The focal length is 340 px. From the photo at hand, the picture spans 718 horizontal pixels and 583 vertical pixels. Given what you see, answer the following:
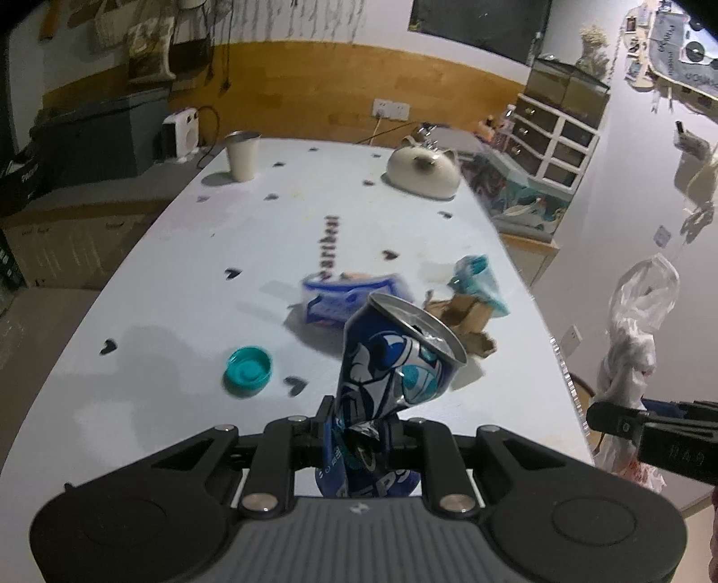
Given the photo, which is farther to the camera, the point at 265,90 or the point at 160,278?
the point at 265,90

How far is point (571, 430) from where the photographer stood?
1.177 ft

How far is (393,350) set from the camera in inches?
4.52

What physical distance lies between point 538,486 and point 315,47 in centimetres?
169.4

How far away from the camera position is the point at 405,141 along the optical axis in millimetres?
703

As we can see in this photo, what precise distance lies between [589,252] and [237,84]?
1.703 meters

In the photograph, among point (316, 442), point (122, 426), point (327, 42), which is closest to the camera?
point (316, 442)

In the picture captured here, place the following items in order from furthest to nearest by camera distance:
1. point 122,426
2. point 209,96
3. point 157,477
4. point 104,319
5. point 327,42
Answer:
point 209,96, point 327,42, point 104,319, point 122,426, point 157,477

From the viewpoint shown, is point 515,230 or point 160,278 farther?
point 515,230

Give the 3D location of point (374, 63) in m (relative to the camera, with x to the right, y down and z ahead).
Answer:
(0.073, -1.207, 1.182)

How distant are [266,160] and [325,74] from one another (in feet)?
2.759

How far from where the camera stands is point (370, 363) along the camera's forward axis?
117mm

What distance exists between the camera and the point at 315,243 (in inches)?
21.78

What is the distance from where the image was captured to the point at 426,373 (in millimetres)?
115

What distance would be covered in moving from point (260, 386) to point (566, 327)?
121.4 cm

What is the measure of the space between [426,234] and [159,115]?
1.450 metres

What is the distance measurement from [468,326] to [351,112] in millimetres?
1408

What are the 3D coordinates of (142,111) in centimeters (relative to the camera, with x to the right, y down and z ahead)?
(-95.1, -94.5, 100.5)

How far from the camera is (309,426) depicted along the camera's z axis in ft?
0.348

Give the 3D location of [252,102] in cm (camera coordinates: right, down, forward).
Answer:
(-51.6, -108.5, 129.6)

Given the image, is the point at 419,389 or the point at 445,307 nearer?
the point at 419,389

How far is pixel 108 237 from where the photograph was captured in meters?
1.156

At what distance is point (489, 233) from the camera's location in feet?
2.178
